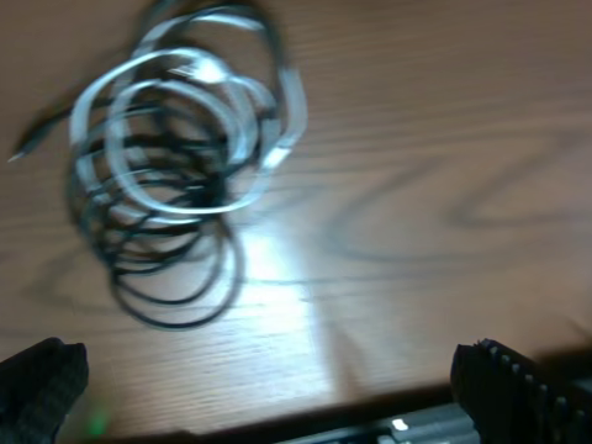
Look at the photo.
Q: What distance is the worktop seen at <466, 148> from the camera at in centimeters? Roughly is fine.
A: 28
Q: Relative to the spot at <69, 30>, how far back does the spot at <442, 276> sit in centimeters? Roughly is fine.
A: 10
Q: Which object, the spot at <15, 407> or the spot at <222, 160>, has more distance to the camera?
A: spot at <222, 160>
